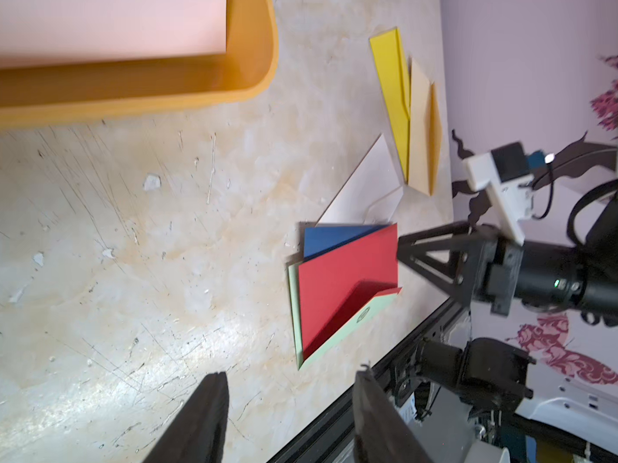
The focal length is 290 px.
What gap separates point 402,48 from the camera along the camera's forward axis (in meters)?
0.510

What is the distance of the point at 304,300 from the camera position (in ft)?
1.057

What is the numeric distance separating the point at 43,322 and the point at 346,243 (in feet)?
0.986

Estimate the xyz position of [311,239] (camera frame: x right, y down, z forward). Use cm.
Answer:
(0.1, 0.8, 33.1)

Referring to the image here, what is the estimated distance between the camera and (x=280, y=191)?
304 mm

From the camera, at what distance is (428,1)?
613mm

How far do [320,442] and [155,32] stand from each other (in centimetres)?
40.9

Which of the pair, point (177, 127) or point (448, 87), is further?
point (448, 87)

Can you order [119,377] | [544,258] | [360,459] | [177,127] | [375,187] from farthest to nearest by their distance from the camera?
[375,187] > [544,258] > [177,127] > [119,377] > [360,459]

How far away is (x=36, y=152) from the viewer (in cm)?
15.8

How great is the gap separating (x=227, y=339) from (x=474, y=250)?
239 millimetres

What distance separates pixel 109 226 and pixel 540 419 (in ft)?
1.730

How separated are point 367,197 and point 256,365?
0.260 metres

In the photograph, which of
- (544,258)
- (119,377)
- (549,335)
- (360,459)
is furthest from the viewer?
(549,335)

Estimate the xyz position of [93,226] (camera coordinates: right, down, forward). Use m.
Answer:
(-0.142, -0.003, 0.180)

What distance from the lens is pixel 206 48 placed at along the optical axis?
0.742 ft

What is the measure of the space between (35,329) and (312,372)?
262 mm

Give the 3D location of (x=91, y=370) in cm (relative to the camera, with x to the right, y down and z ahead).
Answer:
(-14.2, 8.4, 18.0)

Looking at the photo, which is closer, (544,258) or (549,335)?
(544,258)

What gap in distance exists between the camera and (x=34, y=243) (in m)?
0.158

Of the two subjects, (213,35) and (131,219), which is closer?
(131,219)

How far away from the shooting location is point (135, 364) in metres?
0.200

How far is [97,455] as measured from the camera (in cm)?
18.3
